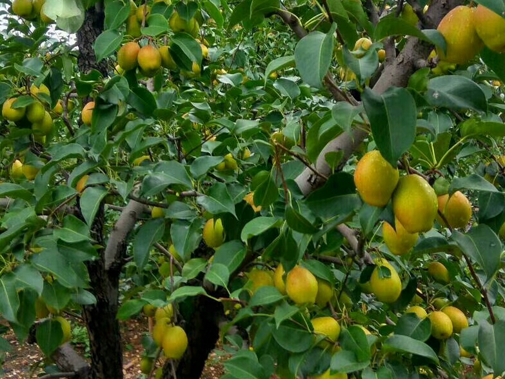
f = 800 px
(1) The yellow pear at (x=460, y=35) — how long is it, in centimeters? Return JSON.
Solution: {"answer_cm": 7.1}
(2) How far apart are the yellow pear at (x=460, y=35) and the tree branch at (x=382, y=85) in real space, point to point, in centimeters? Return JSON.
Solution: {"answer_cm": 19.3}
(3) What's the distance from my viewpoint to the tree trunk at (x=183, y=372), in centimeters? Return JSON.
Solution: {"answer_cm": 173.5}
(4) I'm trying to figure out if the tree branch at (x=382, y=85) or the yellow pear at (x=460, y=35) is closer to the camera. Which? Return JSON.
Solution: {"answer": "yellow pear"}
